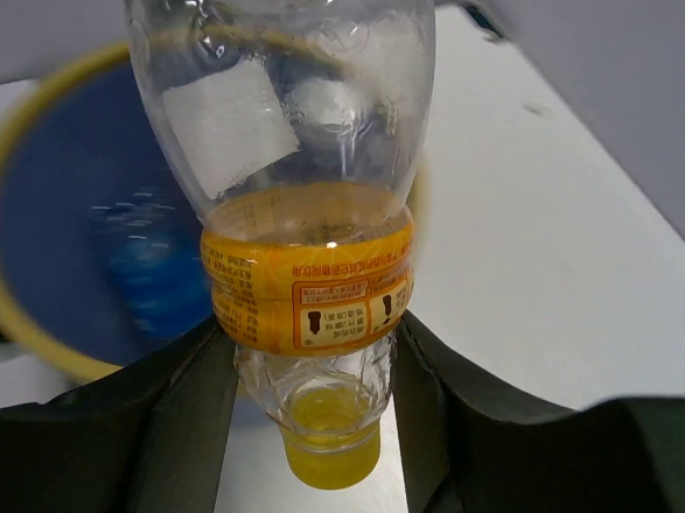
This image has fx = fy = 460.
What is the depth value of the point at x=551, y=199?
Options: 603 millimetres | 393 millimetres

603 millimetres

the depth at the point at x=603, y=140?
Options: 954 millimetres | 652 millimetres

652 millimetres

I need to know: is the point at x=263, y=358 over 180 millimetres from the camera?
Options: No | Yes

No

How far back from the lens is the point at x=465, y=250?
Options: 2050 millimetres | 559 millimetres | 1070 millimetres

559 millimetres

please estimate depth for the point at x=504, y=254
Options: 1186 millimetres | 558 millimetres

558 millimetres

